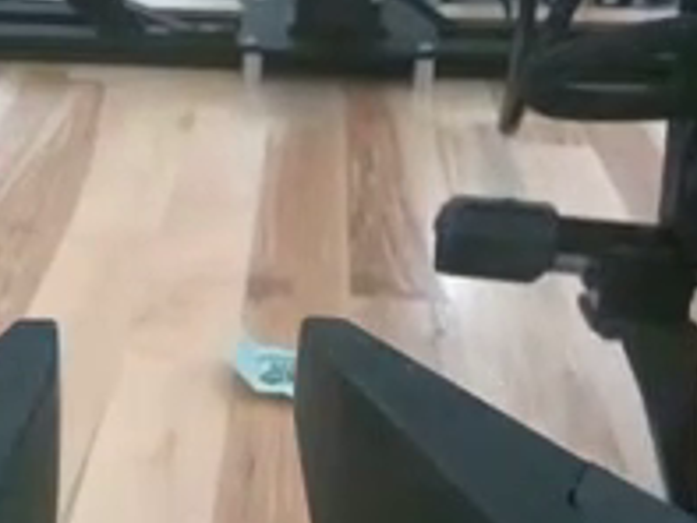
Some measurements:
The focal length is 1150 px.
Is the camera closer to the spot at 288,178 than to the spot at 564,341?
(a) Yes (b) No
b
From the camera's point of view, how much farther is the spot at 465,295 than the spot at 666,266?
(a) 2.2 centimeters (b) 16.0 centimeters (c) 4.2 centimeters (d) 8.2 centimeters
b
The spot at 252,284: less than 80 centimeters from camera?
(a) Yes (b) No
a
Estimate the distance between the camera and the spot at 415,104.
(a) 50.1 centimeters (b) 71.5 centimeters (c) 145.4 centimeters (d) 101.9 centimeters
b
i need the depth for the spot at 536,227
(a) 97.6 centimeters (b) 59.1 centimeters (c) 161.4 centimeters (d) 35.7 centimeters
d
